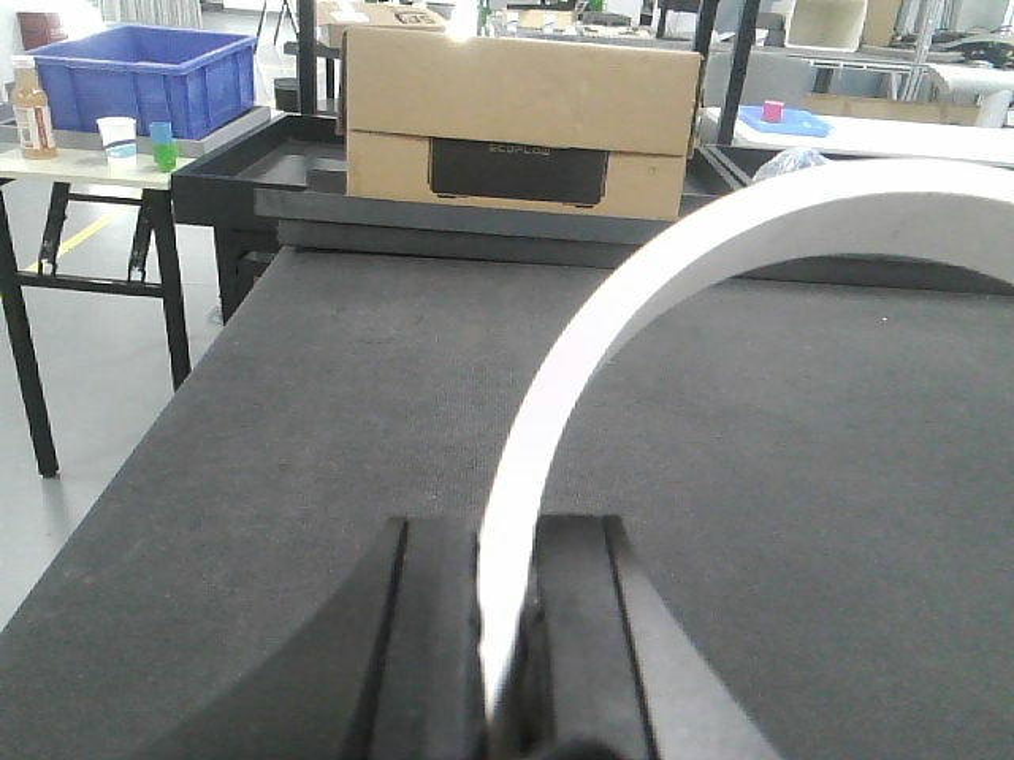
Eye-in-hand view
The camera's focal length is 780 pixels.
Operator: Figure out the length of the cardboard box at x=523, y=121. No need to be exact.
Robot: Best guess, 454 mm.
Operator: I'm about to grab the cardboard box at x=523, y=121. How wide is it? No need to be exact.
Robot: Roughly 217 mm.
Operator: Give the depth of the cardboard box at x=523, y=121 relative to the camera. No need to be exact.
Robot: I'd say 1045 mm.
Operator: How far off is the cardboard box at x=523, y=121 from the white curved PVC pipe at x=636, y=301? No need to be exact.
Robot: It's about 956 mm.
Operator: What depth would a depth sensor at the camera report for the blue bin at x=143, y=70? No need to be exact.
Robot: It's roughly 1570 mm from the lens.
